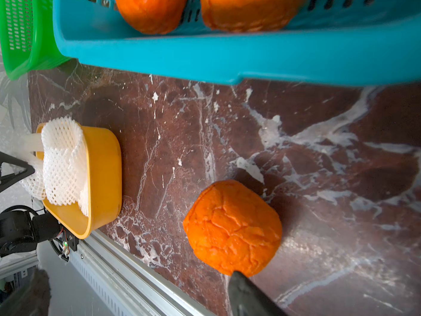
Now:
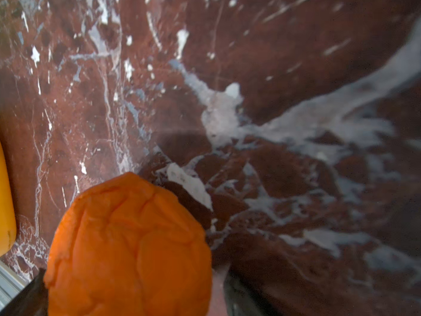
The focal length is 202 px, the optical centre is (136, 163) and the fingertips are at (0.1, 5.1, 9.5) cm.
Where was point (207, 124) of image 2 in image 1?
[262, 135]
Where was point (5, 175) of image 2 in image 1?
[120, 168]
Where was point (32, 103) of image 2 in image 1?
[148, 123]
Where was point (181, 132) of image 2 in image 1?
[246, 140]
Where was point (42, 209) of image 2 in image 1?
[144, 190]
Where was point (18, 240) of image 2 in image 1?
[120, 214]
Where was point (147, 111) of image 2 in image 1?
[226, 128]
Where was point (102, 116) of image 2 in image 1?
[196, 131]
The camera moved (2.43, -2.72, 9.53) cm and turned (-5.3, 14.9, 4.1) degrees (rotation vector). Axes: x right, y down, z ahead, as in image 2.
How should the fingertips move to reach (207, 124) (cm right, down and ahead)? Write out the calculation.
In image 1: (262, 135)
Lens distortion: small, but non-square pixels can throw off triangulation
Depth: about 8.7 cm
Right of the camera = (x - centre x) * depth / focal length = (207 - 136) * 8.7 / 202 = 3.1 cm
Down from the camera = (y - centre y) * depth / focal length = (124 - 163) * 8.7 / 202 = -1.7 cm
Offset = (right, down, depth) - fingertips = (3.1, -1.7, 8.7) - (0.1, 5.1, 9.5) = (3.0, -6.8, -0.8) cm
If I closed now, would that point be between the fingertips? no
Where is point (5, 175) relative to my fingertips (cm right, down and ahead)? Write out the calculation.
In image 1: (120, 168)
Lens distortion: small
Corrected for the turn = (120, 168) rotated by (5.3, -14.9, -4.1) degrees = (64, 152)
Parallax in x = 64 - 5 = 59 px
Pixels from centre = 64 - 136 = -72 px
Depth = (focal length * move right - pixels from centre * move ahead) / parallax = (202 * 2.43 - (-72) * 9.53) / 59 = (490.86 - (-686.16)) / 59 = 1177.02 / 59 = 19.9 cm
Right of the camera = (x - centre x) * depth / focal length = (5 - 136) * 19.9 / 202 = -12.9 cm
Down from the camera = (y - centre y) * depth / focal length = (175 - 163) * 19.9 / 202 = 1.2 cm
Offset = (right, down, depth) - fingertips = (-12.9, 1.2, 19.9) - (0.1, 5.1, 9.5) = (-13.0, -3.9, 10.4) cm
If I closed now, would that point be between the fingertips? no
